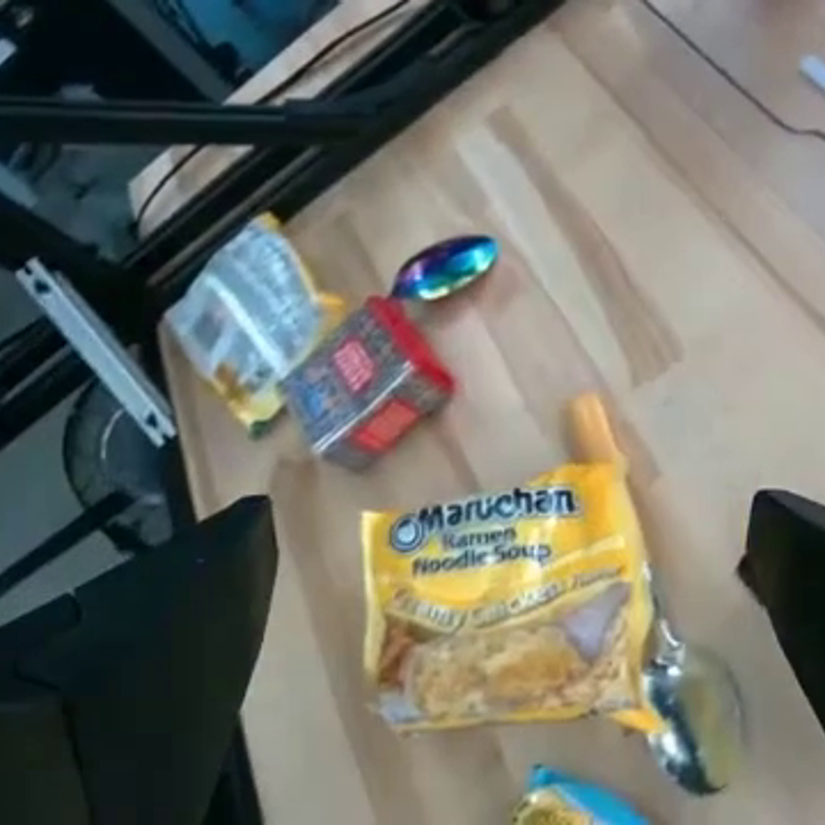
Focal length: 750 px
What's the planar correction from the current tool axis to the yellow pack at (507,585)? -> Right 1.0 cm / down 13.7 cm.
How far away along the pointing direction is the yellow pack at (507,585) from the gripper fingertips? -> Roughly 19.1 cm.
